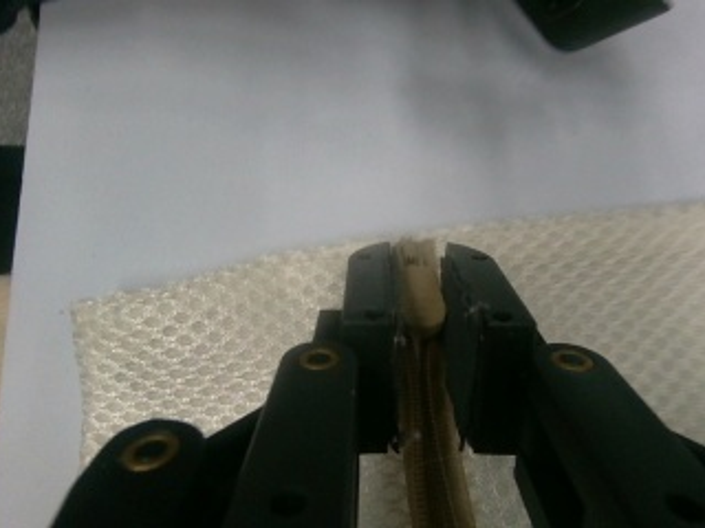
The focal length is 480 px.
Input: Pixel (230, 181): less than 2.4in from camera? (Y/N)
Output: N
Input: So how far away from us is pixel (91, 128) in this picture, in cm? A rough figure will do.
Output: 14cm
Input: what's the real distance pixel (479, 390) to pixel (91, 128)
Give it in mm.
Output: 135mm
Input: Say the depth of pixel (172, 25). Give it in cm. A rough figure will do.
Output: 15cm
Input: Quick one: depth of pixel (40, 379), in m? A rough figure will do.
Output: 0.12m
